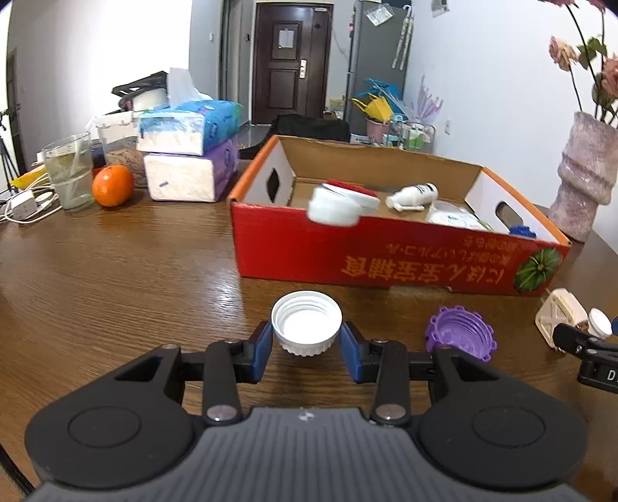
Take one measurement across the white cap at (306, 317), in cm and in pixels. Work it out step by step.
True size ~ 3.7 cm
Edges: (297, 291), (319, 353)
Apparent size = sqrt((319 - 297)**2 + (353 - 291)**2) = 66 px
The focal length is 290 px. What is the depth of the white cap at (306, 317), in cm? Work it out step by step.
Distance = focal length * true size / apparent size = 290 * 3.7 / 66 = 16.3 cm
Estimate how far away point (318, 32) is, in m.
3.338
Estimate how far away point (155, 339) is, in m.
0.180
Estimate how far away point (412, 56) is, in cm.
208.4
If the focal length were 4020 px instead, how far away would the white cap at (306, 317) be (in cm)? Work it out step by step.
Distance = focal length * true size / apparent size = 4020 * 3.7 / 66 = 225.4 cm
